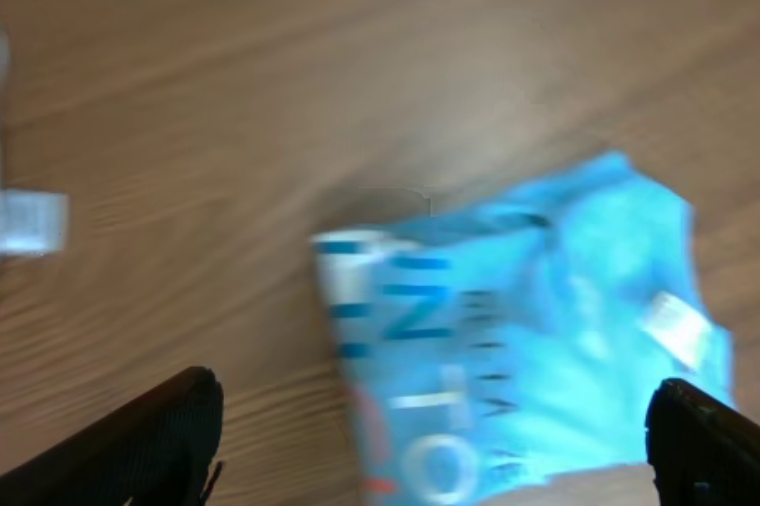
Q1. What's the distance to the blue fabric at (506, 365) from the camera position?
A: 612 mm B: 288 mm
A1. B: 288 mm

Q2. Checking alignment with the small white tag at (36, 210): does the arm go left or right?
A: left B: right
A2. A: left

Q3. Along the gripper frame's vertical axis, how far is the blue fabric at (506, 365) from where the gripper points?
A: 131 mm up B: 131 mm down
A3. B: 131 mm down

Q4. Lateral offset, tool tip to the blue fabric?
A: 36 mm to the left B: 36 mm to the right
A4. B: 36 mm to the right

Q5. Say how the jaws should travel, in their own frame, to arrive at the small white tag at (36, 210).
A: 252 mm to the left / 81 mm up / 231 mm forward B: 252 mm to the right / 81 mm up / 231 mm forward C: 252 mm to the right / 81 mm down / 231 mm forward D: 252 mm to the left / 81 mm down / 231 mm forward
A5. D: 252 mm to the left / 81 mm down / 231 mm forward

